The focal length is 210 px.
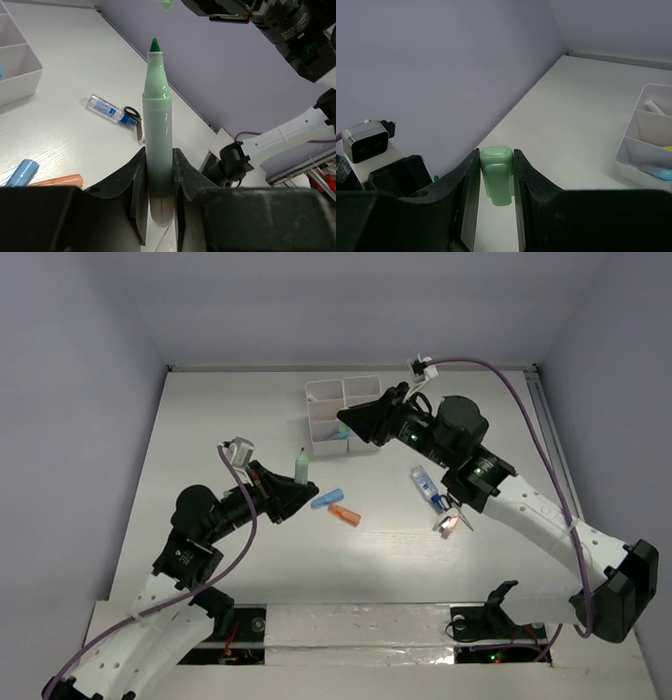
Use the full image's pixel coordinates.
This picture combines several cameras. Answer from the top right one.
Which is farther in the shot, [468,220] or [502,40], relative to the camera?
[502,40]

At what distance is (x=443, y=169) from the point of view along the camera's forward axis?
2.546 ft

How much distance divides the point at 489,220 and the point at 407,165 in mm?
364

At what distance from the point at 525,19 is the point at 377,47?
471 mm

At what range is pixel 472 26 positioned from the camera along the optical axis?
0.634 m

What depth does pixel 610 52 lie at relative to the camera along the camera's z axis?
2.244 feet

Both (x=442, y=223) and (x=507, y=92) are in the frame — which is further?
(x=507, y=92)

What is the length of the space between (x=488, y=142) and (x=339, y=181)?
508mm

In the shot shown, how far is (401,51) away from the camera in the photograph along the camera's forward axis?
568 mm

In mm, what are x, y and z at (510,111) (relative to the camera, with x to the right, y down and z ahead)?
(21, -60, 788)

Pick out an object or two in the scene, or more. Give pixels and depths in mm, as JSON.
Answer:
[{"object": "green cap", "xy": [496, 178], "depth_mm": 141}]

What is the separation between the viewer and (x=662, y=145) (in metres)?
0.414

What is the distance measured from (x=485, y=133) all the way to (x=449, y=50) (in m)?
0.328

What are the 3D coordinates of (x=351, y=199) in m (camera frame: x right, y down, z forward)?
(-0.025, 0.012, 0.033)

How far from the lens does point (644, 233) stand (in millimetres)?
29

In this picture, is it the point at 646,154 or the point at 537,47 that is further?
the point at 537,47

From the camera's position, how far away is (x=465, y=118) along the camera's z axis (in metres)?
0.742

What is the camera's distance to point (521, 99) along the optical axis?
796mm
